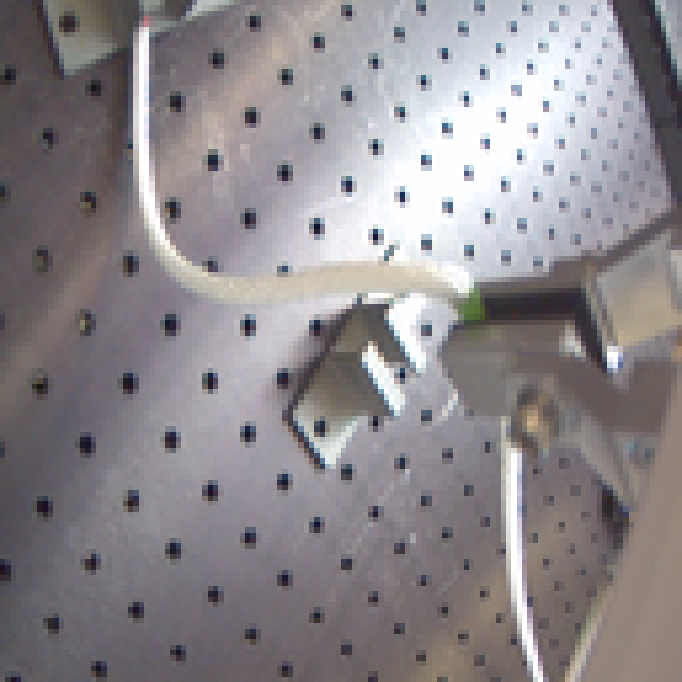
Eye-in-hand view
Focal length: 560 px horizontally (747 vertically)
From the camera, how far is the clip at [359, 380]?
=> 0.249m
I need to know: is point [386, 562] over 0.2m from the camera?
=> yes
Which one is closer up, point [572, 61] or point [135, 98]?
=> point [135, 98]
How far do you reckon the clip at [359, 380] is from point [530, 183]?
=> 0.181m
